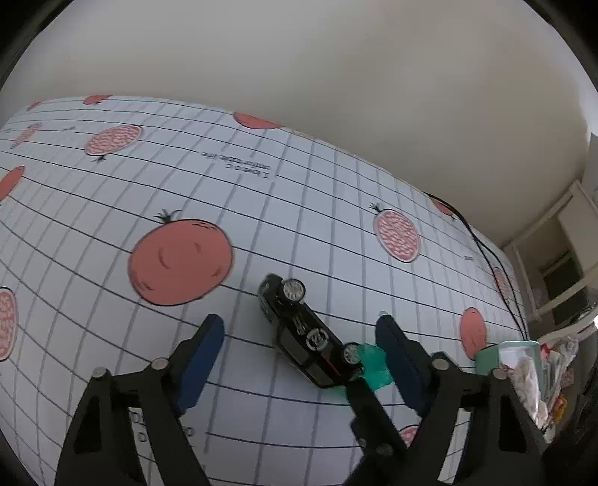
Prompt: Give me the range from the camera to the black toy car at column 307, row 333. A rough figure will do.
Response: approx. 10 cm

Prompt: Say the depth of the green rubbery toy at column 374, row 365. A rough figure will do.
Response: approx. 10 cm

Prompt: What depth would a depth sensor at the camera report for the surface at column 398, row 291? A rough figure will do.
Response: approx. 16 cm

